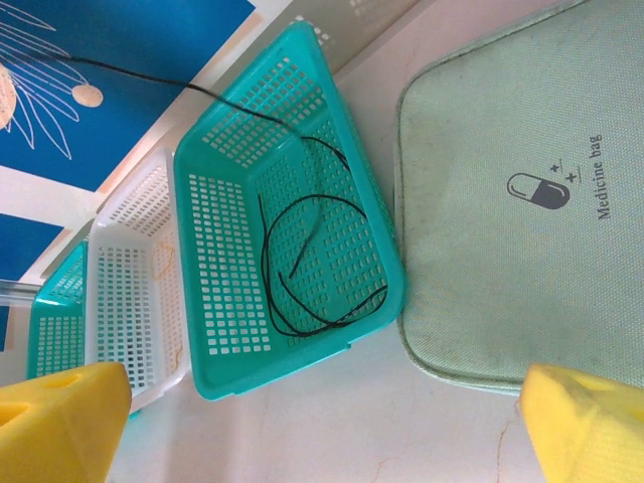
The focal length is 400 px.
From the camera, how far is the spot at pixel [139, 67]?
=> Depth: 48.3 centimeters.
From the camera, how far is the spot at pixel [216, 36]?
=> Depth: 47.1 centimeters.
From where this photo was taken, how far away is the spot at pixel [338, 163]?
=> Roughly 48.4 centimeters from the viewpoint.
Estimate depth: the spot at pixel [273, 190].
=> Roughly 55.4 centimeters.
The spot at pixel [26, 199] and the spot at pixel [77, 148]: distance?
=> I'd say 15.8 centimeters.
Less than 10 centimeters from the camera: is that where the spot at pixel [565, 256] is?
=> no
